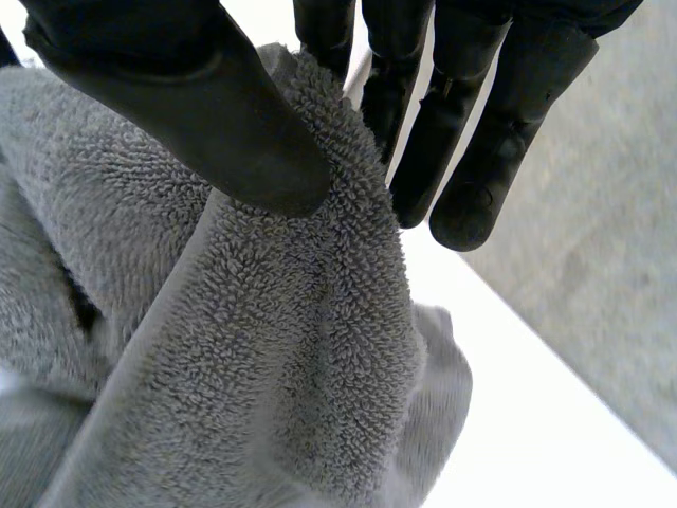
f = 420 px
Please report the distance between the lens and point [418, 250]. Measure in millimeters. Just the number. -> 641
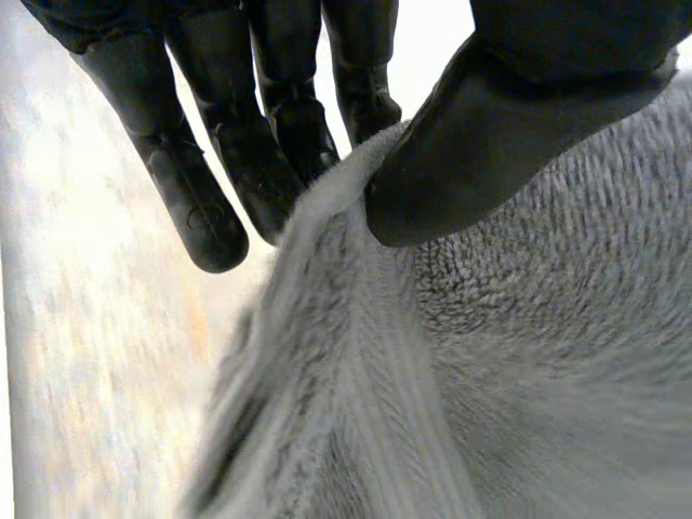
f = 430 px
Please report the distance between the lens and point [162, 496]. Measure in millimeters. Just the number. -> 461
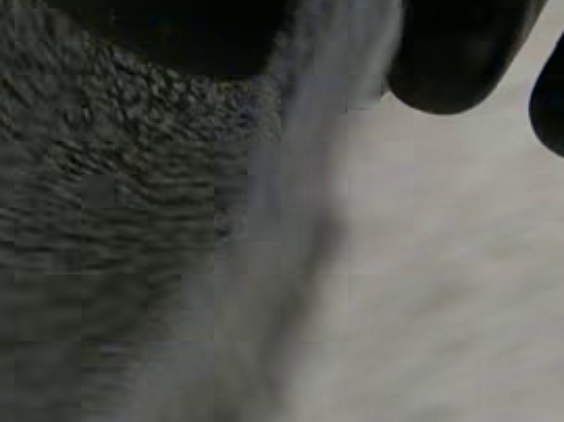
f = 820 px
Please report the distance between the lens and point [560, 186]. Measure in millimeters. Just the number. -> 555
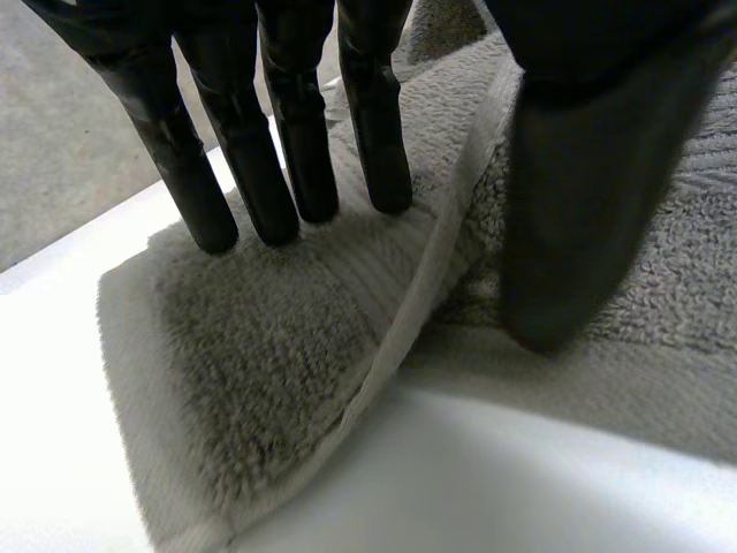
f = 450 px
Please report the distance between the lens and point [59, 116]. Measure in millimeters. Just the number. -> 514
